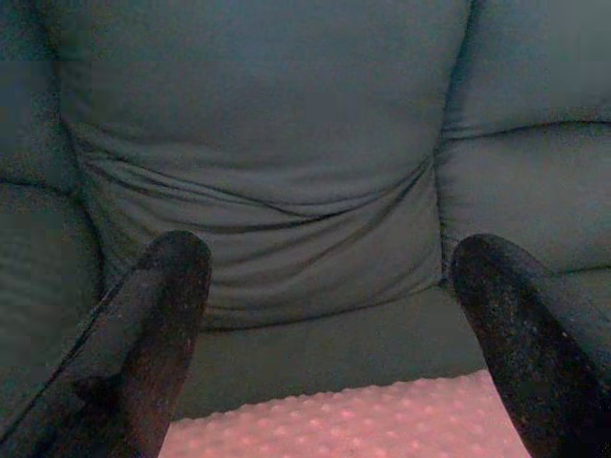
closest to cam between the spot at pixel column 159, row 411 and the spot at pixel column 389, row 365?
The spot at pixel column 159, row 411
What's the z-distance of the spot at pixel column 515, row 217 from the camera (centimeters)?
60.5 cm
Give me the difference in range between the spot at pixel column 333, row 170 and the spot at pixel column 260, row 409, the first being farther. Give it in centimeters.
16.3 cm
Tell me: the spot at pixel column 320, row 125 or the spot at pixel column 203, row 33, which is nearer the camera?
The spot at pixel column 203, row 33
What's the length of the vector from the spot at pixel column 203, row 33 to the spot at pixel column 260, row 409 (centimeters)?
37.0 cm
Please estimate how far the spot at pixel column 515, row 217 lies from the spot at pixel column 333, row 170. Give it in centimeters.
31.7 cm
